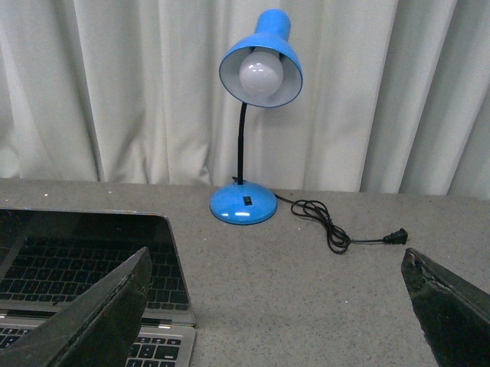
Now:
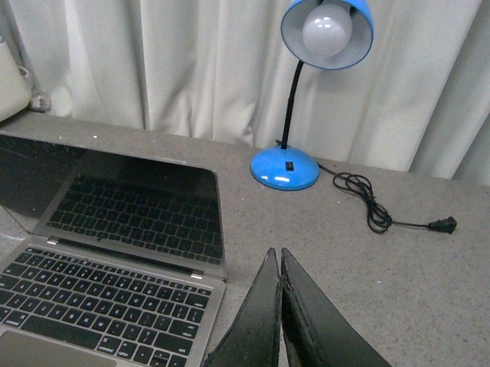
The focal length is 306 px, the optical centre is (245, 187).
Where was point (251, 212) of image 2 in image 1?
[215, 251]
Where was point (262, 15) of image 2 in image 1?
[203, 64]
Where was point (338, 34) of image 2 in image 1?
[271, 76]
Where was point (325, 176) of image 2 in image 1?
[283, 205]
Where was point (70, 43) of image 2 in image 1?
[13, 103]
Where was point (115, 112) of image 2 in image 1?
[66, 167]
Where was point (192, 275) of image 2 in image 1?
[160, 326]
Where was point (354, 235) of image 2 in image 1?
[318, 259]
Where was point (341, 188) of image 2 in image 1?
[300, 215]
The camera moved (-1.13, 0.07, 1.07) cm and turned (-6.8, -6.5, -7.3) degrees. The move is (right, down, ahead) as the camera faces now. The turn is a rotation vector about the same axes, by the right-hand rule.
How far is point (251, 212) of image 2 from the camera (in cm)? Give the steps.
Match in image 1: (215, 251)
Lens distortion: small
Without the rotation = (215, 251) rotated by (6.8, 6.5, 7.3) degrees = (245, 212)
Disparity in x = 245 − 251 = -6 px, too small to triangulate
Depth ≈ 52.4 cm
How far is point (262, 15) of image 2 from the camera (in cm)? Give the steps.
Match in image 1: (203, 64)
Lens distortion: small
Without the rotation = (203, 64) rotated by (6.8, 6.5, 7.3) degrees = (256, 18)
Disparity in x = 256 − 262 = -6 px, too small to triangulate
Depth ≈ 53.3 cm
